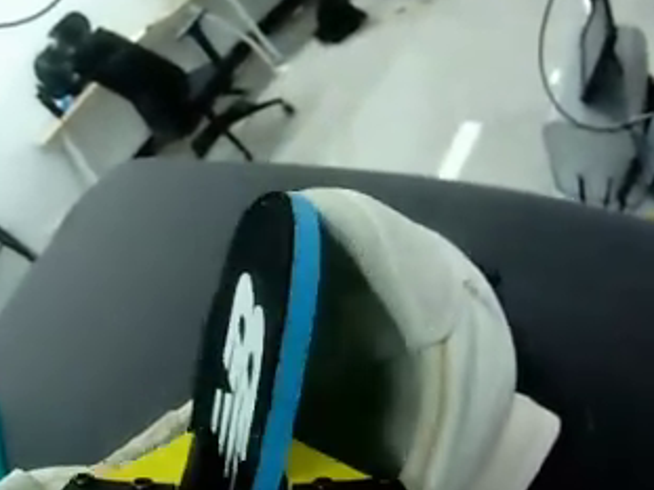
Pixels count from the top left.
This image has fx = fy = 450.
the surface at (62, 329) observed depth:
0.41 meters
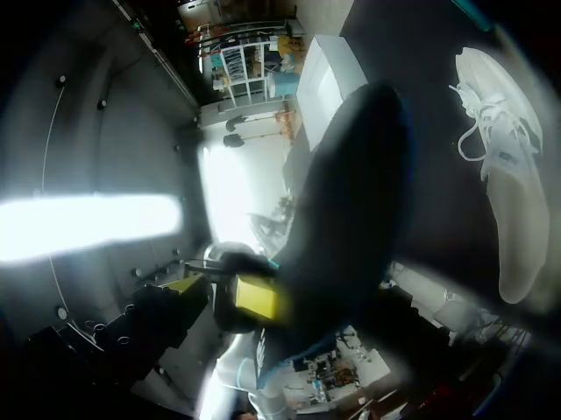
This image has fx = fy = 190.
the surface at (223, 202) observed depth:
4.53 meters
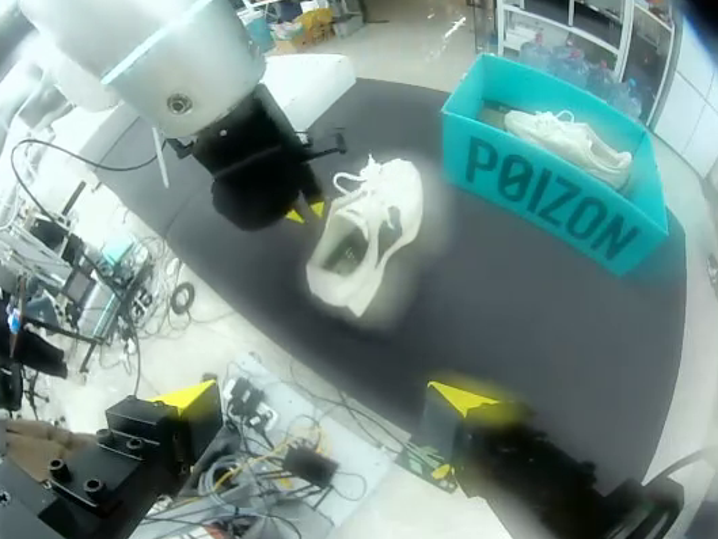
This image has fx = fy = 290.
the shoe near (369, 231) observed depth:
0.38 meters
